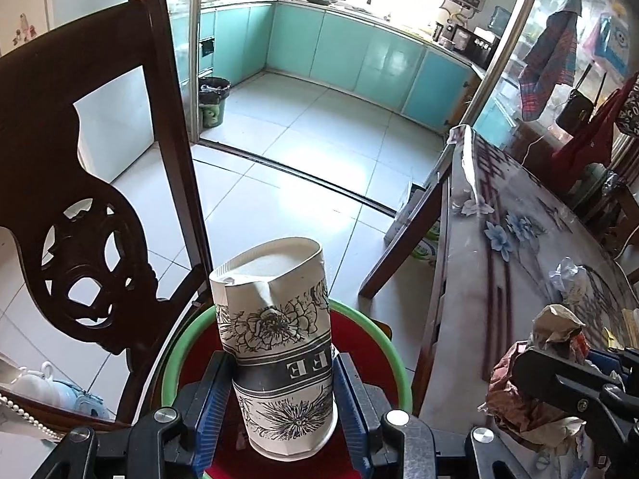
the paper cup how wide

Approximately 1.5 inches.

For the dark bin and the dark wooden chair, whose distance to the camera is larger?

Farther: the dark bin

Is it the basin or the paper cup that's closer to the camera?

The paper cup, by the look of it.

